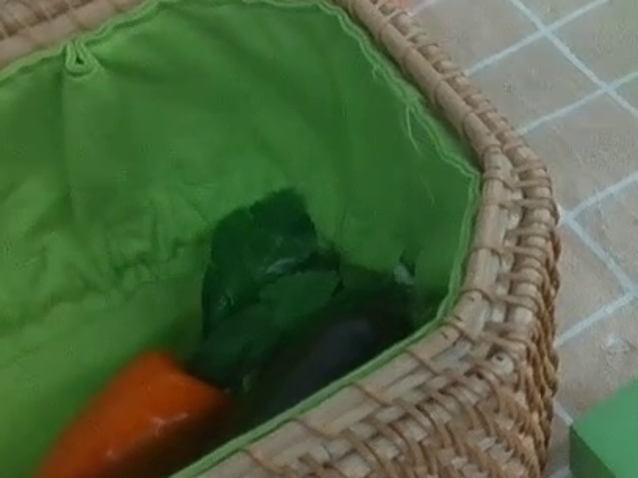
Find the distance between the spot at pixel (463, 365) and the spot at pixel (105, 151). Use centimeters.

The distance is about 14.9 cm.

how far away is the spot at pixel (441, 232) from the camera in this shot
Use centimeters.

39.8 cm, roughly.

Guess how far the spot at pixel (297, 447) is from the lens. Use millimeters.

Its depth is about 319 mm.

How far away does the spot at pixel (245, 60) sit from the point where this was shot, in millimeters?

424 mm.

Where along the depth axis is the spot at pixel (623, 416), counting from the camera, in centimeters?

Estimated at 40.8 cm.

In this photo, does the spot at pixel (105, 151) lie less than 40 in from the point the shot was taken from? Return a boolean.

true

